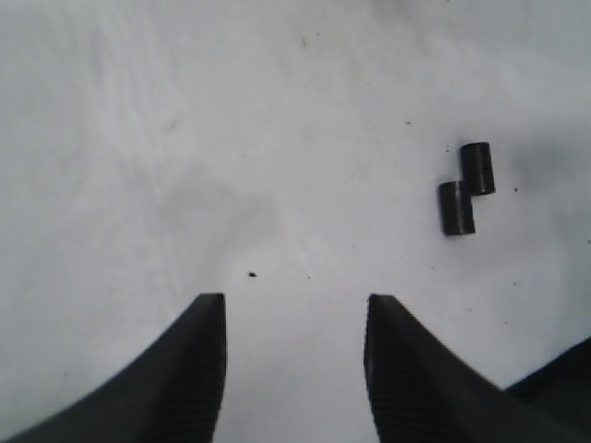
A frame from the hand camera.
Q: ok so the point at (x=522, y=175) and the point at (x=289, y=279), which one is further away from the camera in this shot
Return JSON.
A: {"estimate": "point at (x=522, y=175)"}
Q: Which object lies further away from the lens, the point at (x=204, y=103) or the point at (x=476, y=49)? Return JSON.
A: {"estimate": "point at (x=476, y=49)"}
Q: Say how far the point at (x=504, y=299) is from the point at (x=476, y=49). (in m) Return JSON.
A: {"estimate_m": 0.185}
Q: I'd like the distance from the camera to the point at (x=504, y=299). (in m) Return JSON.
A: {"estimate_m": 0.329}
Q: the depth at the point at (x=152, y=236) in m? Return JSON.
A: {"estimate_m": 0.225}
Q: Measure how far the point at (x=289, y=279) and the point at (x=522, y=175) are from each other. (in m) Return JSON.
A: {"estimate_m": 0.212}
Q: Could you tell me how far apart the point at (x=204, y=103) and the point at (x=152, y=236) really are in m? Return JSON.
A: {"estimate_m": 0.075}
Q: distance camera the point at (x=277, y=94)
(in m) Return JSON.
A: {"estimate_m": 0.271}
